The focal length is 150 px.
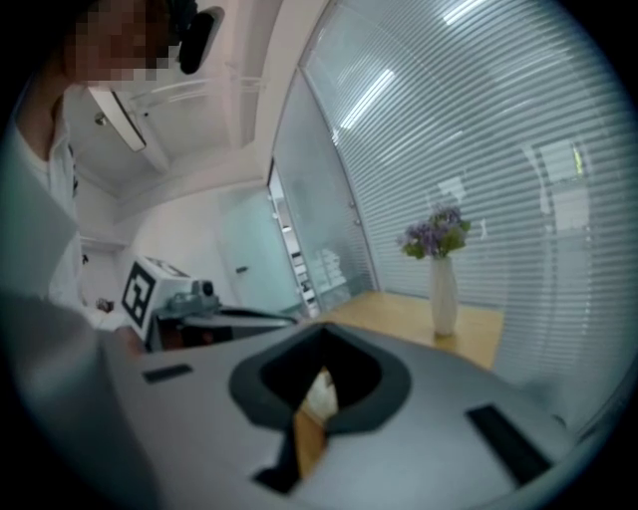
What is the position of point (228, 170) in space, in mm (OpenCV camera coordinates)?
(-1728, -1504, 2343)

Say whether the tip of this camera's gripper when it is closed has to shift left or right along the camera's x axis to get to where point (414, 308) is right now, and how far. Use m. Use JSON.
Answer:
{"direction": "right", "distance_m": 0.340}

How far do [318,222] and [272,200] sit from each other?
174.5cm

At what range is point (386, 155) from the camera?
492 millimetres

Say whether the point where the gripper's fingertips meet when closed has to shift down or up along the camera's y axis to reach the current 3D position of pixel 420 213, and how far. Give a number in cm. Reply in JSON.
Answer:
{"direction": "up", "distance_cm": 18.3}

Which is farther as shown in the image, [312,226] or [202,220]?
[202,220]

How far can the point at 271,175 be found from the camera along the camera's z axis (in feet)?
7.192

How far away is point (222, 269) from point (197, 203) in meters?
1.211

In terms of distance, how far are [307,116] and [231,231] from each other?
2051 mm

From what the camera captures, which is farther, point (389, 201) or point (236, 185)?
point (236, 185)

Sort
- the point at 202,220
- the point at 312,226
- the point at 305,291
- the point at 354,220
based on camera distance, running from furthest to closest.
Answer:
the point at 305,291
the point at 202,220
the point at 312,226
the point at 354,220

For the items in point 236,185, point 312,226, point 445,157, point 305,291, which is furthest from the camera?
point 305,291

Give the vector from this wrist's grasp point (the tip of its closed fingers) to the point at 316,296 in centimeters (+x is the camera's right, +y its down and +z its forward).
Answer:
(-5.4, 47.3, 161.3)

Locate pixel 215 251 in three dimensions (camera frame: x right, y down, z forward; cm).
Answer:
(-170.0, 0.0, 212.8)

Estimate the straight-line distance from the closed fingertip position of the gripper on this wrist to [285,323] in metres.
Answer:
0.039

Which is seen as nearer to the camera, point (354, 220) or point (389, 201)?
point (389, 201)

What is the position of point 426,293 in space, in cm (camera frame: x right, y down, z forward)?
(40.3, 16.2, 50.2)

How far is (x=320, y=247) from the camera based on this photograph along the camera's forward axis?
4.010ft

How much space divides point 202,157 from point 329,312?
3.424 meters

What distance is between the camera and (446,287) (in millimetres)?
276

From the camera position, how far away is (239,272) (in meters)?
2.201

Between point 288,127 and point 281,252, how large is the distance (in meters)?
1.840

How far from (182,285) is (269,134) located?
212.7 centimetres

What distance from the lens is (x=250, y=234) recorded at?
2.320 m

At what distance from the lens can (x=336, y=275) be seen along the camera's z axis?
1116mm

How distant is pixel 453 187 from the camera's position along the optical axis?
333mm

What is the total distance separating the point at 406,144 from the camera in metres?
0.408
